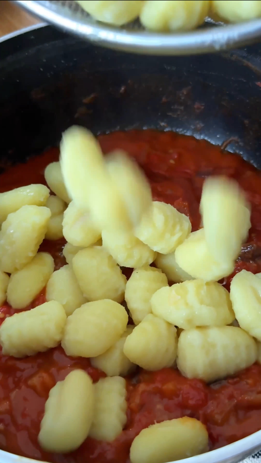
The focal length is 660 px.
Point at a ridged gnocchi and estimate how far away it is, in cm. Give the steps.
Location: (224, 217)
Endpoints: (220, 176), (228, 264)
Span in pixels = √((228 - 220)² + (264 - 176)²) = 88 px
Actual span ≈ 3.1 cm
Depth = focal length · actual span / span in pixels = 660 · 3.1 / 88 = 23.2 cm
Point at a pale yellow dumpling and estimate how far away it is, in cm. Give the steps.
Location: (193, 304)
Endpoints: (151, 302), (231, 306)
Span in pixels = √((231 - 151)² + (306 - 302)²) = 80 px
Actual span ≈ 3.2 cm
Depth = focal length · actual span / span in pixels = 660 · 3.2 / 80 = 26.4 cm
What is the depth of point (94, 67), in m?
0.322
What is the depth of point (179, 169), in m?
0.330
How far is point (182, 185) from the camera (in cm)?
32.2
